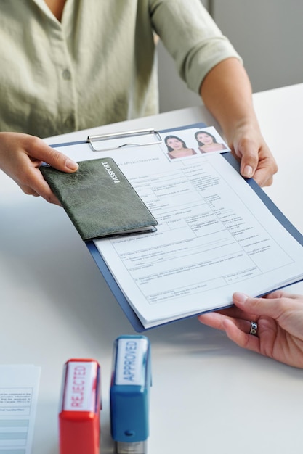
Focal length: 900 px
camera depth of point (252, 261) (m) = 1.08
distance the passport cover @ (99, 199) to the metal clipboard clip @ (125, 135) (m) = 0.17
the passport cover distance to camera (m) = 1.12
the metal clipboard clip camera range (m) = 1.26
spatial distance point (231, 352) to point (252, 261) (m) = 0.12
